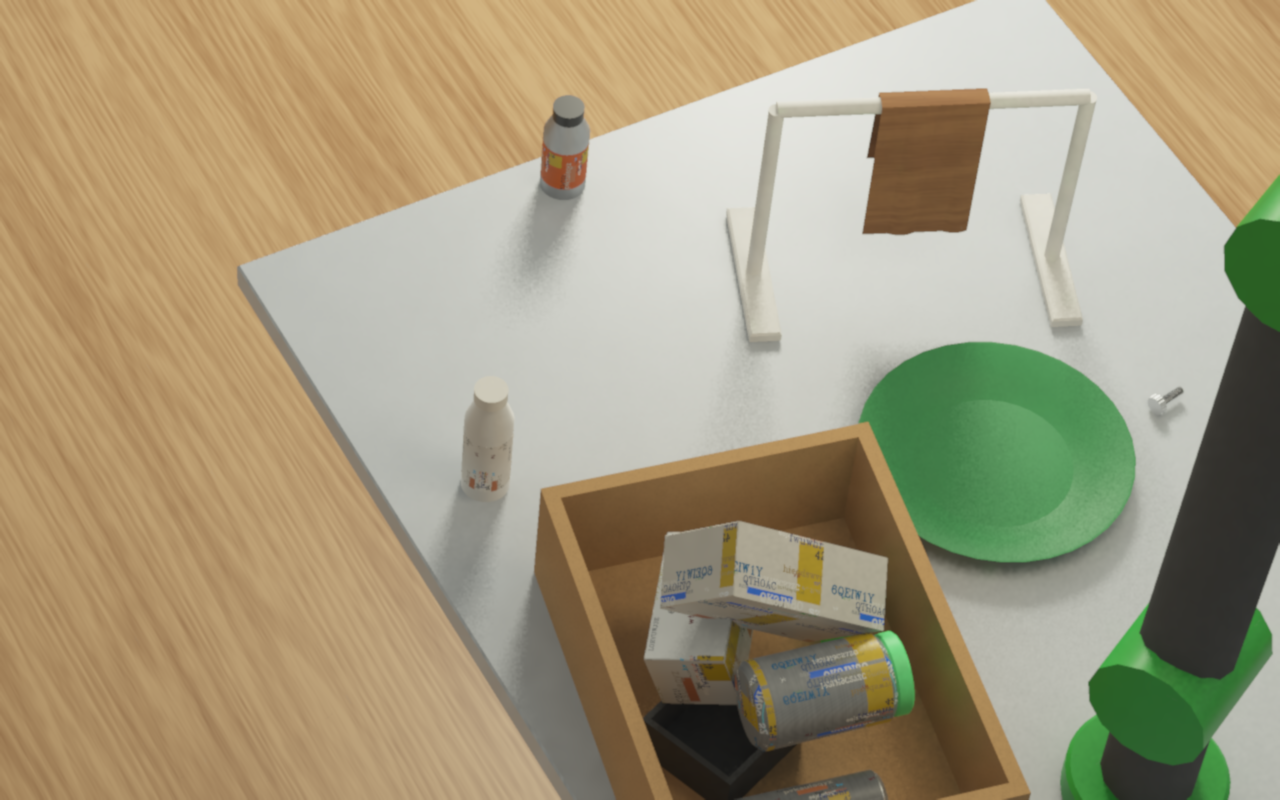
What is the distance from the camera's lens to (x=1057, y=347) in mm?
3602

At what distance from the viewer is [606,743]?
3244 mm

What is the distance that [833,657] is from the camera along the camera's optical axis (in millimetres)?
3180

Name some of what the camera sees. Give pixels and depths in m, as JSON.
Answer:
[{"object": "bottle", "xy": [565, 149], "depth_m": 3.619}]

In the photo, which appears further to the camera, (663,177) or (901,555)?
(663,177)

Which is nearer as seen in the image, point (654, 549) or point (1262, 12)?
point (654, 549)

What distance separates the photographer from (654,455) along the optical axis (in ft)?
11.438

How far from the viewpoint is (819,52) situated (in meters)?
4.786

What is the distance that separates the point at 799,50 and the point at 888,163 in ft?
4.254

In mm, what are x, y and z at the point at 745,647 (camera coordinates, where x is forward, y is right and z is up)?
(3253, 89, -209)

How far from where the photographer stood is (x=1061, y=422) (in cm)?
353.6

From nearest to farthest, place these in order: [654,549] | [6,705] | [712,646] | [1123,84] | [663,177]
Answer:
[712,646] < [654,549] < [663,177] < [6,705] < [1123,84]

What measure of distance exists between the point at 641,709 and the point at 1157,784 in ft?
1.460

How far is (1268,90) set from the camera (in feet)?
15.747

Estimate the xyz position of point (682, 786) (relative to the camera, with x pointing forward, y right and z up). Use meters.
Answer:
(3.259, 0.036, -0.328)

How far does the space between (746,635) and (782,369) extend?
38.3 cm

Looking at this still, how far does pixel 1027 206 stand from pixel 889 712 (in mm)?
693

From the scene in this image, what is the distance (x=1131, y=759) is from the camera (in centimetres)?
319.7
